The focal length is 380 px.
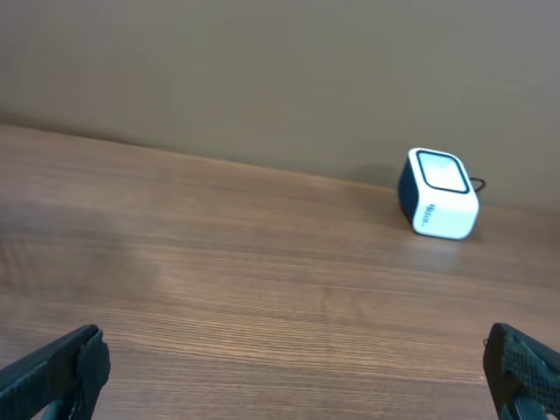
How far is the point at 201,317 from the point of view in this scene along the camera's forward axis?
32.4 cm

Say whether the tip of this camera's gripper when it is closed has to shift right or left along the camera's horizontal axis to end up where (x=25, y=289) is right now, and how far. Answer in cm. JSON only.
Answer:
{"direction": "left", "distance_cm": 21.3}

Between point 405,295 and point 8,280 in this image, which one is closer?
point 8,280

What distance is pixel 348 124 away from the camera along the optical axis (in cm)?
60.5

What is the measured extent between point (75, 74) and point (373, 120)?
455 mm

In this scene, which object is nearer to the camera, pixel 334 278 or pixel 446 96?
pixel 334 278

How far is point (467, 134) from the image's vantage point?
61.4 centimetres

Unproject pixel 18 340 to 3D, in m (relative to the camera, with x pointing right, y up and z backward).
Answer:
(-0.187, -0.093, -0.277)

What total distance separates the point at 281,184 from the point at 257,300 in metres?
0.256

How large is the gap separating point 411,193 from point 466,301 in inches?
7.09

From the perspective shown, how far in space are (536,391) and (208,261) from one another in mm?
340

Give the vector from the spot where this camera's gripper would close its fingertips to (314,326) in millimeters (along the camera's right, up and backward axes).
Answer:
(27, -70, -242)

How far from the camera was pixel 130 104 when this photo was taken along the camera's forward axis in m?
0.587

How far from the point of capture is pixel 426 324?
0.364 meters

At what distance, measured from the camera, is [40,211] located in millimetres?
412

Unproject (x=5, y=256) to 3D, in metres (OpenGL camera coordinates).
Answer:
(-0.245, -0.041, -0.347)

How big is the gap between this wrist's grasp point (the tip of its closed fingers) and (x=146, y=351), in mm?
229

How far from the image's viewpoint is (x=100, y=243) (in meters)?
0.386

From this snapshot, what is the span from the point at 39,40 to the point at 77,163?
0.621 ft

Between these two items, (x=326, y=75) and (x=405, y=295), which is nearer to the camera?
(x=405, y=295)

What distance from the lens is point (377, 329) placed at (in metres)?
0.347

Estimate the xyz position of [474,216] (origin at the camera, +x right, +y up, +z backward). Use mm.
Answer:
(267, -9, -507)

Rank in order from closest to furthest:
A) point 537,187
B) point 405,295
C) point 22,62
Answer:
point 405,295 → point 22,62 → point 537,187

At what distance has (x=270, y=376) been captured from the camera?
286 mm

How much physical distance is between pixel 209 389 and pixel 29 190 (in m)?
0.329

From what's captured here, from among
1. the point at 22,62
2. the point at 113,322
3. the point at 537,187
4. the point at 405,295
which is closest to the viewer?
the point at 113,322

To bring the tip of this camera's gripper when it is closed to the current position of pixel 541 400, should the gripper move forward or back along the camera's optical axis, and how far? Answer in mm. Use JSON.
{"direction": "back", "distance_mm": 23}
